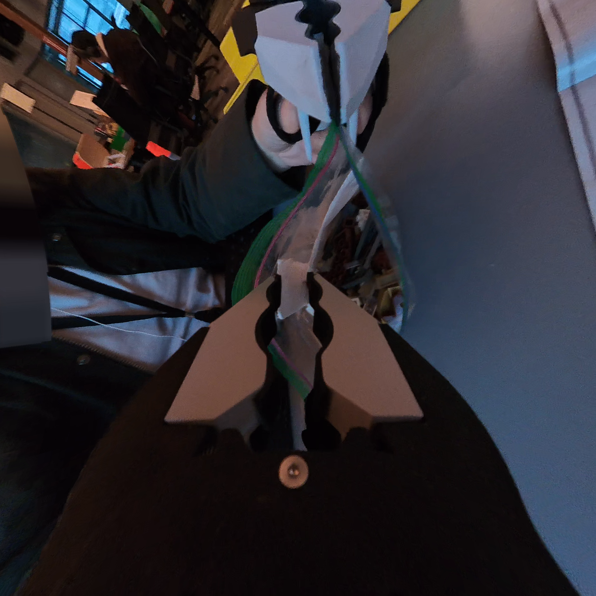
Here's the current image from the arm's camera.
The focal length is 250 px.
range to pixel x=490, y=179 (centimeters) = 18.3
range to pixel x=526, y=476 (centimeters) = 13.3
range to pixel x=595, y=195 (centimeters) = 14.2
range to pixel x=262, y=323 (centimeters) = 9.9
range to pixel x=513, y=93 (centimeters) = 18.7
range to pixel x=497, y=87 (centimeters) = 19.6
